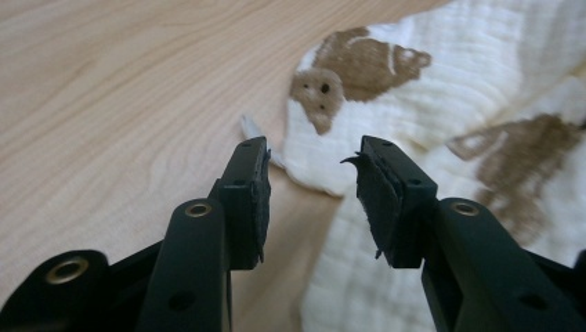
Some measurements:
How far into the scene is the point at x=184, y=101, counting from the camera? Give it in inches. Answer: 6.1 inches
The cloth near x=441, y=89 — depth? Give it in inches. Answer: 5.9 inches
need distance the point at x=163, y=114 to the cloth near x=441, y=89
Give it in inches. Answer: 5.5 inches
